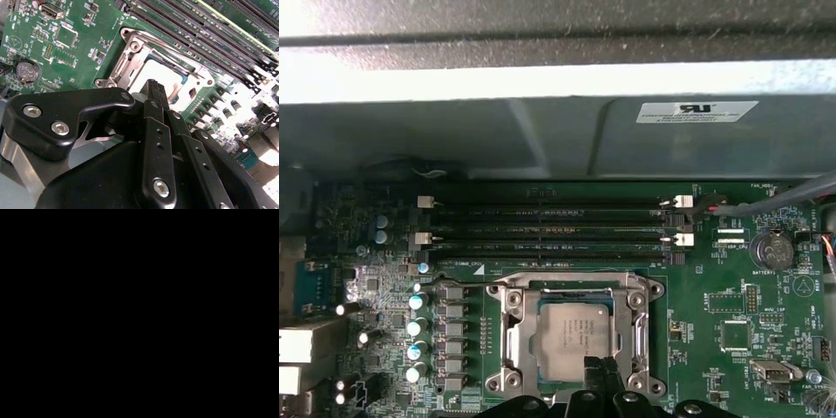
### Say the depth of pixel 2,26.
About 18.7 centimeters from the camera.

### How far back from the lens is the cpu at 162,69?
18.2 centimeters or so.

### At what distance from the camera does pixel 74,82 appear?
Close to 19.9 centimeters.

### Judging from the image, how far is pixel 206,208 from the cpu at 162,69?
They're about 13.3 centimeters apart.

